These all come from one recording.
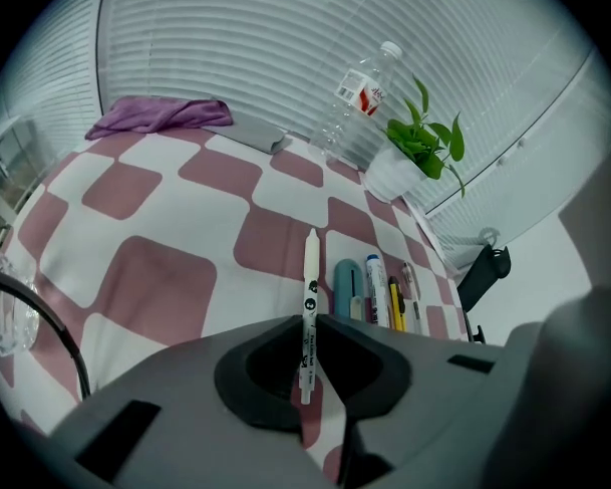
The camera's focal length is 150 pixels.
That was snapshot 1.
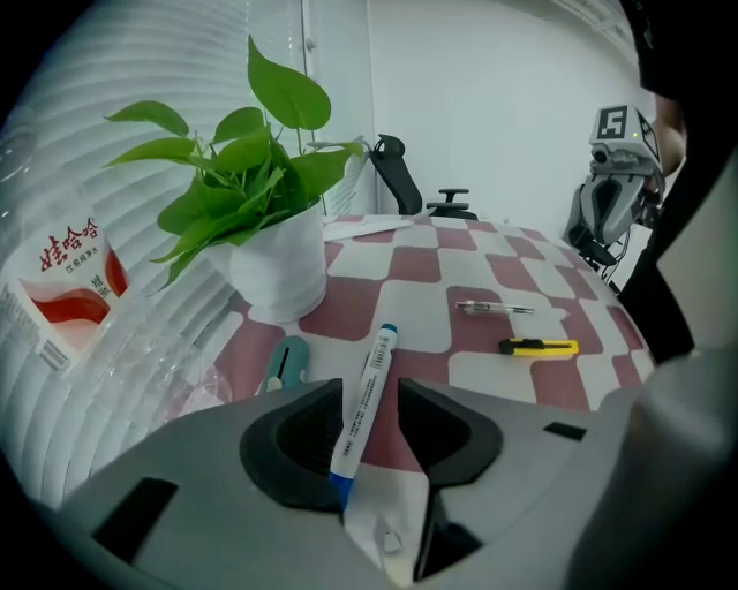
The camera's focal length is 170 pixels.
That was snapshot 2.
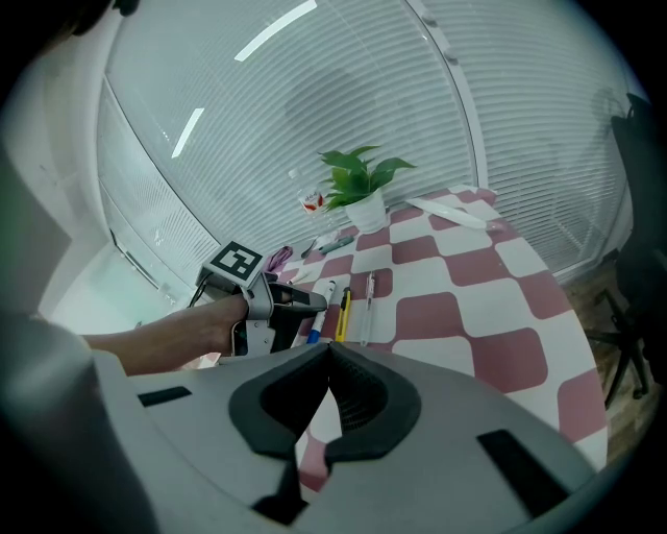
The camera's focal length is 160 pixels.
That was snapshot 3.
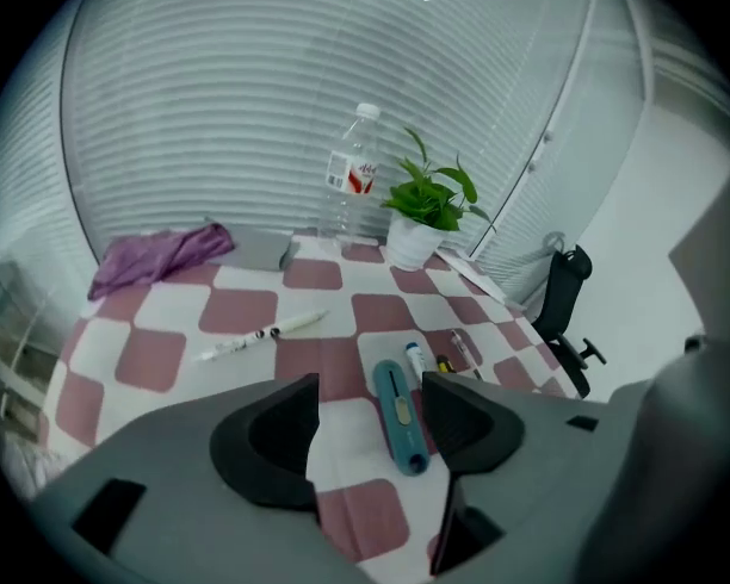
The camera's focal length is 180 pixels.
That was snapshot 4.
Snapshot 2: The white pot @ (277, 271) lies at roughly one hundred fifteen millimetres from the camera.
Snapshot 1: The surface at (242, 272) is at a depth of one hundred ten millimetres.
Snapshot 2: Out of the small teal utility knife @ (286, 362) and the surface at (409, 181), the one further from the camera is the surface at (409, 181).
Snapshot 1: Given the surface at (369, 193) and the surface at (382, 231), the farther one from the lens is the surface at (369, 193).
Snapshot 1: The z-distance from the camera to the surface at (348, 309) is one hundred seventeen millimetres.
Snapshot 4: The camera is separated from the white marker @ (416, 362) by one hundred eighty-three millimetres.
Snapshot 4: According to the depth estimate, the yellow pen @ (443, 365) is one hundred ninety-three millimetres from the camera.
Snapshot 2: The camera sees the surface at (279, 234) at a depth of ninety-eight millimetres.
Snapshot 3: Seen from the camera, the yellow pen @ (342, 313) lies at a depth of two hundred fifty-five millimetres.
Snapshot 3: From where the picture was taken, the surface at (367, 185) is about three hundred twenty-four millimetres away.
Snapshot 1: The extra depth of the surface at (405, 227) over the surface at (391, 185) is forty-four millimetres.
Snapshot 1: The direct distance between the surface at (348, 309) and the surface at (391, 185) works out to two hundred thirty-nine millimetres.
